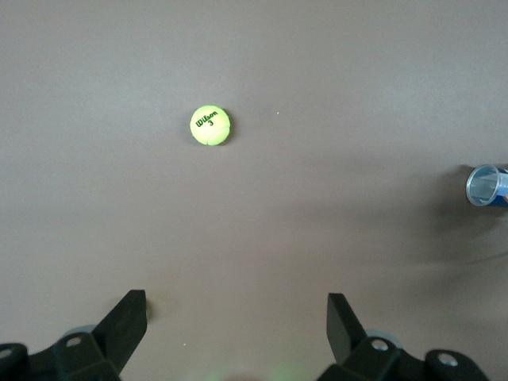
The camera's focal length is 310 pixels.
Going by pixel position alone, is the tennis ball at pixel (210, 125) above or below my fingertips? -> above
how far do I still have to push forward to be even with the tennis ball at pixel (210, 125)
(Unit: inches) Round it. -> 14
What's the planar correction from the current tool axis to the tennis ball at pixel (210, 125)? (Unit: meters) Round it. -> left: 0.07, up: 0.15
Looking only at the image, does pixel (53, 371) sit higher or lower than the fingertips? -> lower
